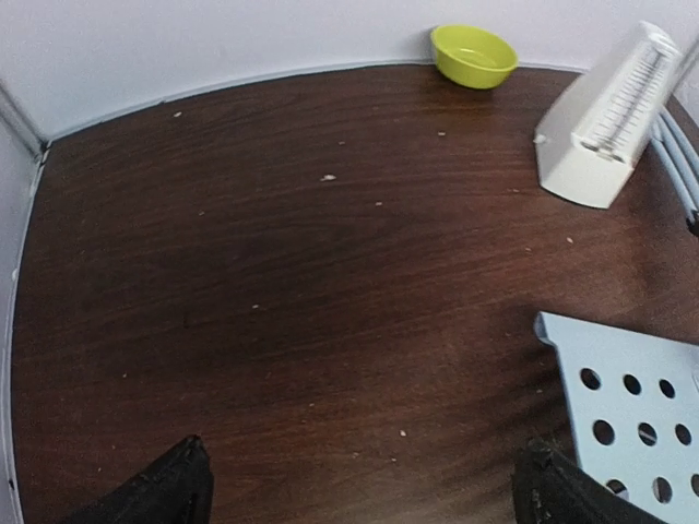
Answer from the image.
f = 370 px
Measured from the camera, the spot at pixel (316, 330) is 286 mm away.
Seen from the camera, the spot at pixel (182, 495) lies at a depth of 76 mm.
The estimated distance from the spot at pixel (295, 331) to the spot at pixel (49, 245) is 298 mm.
The image puts the spot at pixel (295, 331) at a depth of 285 mm.
The distance between the lens and the spot at pixel (173, 490) is 71 mm.
Along the camera's viewing axis, the spot at pixel (49, 245) is 303 mm out.
